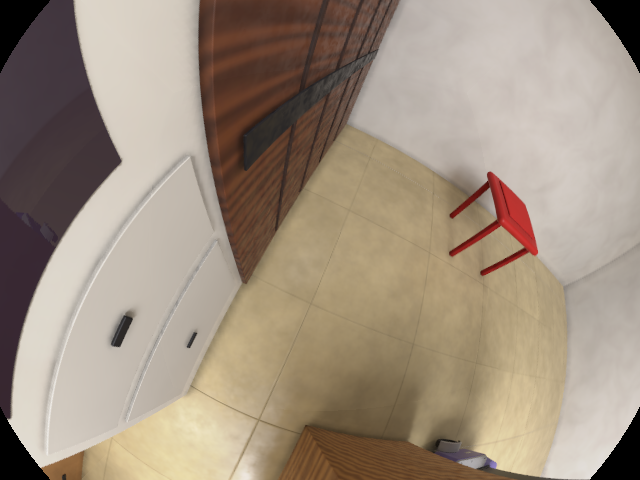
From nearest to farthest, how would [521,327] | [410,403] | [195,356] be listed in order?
[195,356]
[410,403]
[521,327]

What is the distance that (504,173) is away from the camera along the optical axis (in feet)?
4.199

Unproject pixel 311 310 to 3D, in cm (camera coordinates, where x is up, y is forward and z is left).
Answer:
(-29.8, 88.6, 3.6)

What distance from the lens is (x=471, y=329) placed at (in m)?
1.027

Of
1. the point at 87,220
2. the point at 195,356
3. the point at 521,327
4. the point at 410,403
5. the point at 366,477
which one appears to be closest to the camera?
the point at 87,220

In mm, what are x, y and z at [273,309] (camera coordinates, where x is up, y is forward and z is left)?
(-286, 850, 191)

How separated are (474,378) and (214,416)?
137.8cm

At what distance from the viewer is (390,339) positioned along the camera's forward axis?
903 mm

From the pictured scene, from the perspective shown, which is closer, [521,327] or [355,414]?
[355,414]

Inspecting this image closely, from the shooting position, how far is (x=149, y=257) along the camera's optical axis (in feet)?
0.732

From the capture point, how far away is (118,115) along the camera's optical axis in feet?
0.337

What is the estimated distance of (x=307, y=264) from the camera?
3.205 ft

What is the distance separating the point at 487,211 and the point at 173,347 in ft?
7.754

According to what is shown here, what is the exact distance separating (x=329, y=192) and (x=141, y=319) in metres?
1.089

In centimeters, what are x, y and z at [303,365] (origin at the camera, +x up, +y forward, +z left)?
(-50.4, 77.2, 6.6)

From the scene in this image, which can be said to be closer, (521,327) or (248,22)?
(248,22)

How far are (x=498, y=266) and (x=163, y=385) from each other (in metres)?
1.743

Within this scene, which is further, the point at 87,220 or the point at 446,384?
the point at 446,384

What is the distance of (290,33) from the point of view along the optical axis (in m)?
0.225

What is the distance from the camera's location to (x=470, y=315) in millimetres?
1069

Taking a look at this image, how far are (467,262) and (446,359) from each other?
68.4 cm

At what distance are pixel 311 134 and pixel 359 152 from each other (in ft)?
2.719

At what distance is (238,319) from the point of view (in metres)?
0.794
